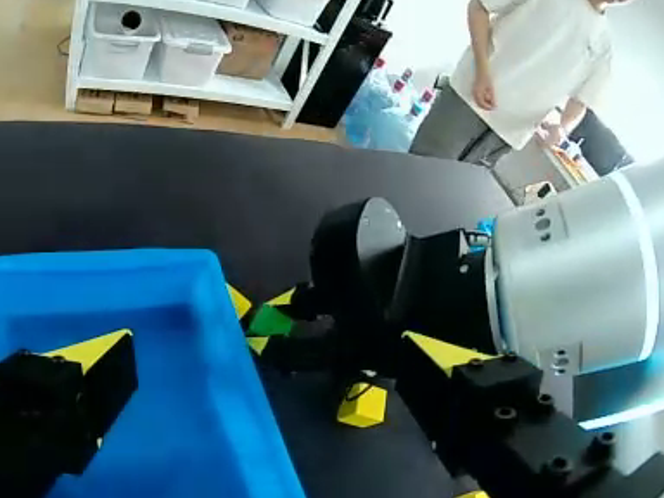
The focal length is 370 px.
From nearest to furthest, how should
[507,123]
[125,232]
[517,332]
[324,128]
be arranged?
[517,332], [125,232], [507,123], [324,128]

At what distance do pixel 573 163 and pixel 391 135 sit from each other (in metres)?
1.482

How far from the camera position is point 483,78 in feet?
3.432

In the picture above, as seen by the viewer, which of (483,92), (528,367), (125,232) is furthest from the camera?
(483,92)

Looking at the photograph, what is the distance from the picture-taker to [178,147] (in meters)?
0.375

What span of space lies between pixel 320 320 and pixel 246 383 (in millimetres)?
119

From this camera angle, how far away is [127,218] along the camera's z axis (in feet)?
0.961

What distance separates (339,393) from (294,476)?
0.417ft

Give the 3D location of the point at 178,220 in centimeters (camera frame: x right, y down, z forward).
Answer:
(-14.5, -2.6, 32.5)

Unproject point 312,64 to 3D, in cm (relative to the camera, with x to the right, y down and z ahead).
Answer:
(-7.3, -89.0, 161.1)

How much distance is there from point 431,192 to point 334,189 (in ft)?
0.780

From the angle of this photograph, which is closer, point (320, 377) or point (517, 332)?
point (517, 332)

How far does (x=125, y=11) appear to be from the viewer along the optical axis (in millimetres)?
951

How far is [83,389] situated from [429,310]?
0.161 meters

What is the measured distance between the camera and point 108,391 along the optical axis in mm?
80

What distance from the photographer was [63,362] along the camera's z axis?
6.6 centimetres

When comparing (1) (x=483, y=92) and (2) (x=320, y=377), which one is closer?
(2) (x=320, y=377)

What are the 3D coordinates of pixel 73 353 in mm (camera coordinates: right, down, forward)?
(-65, 30, 75)

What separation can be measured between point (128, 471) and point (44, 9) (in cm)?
258.9

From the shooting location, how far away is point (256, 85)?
164.9 centimetres

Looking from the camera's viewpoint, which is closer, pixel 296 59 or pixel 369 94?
pixel 296 59

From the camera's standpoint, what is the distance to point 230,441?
0.765 feet

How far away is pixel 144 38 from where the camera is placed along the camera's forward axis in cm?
105.7
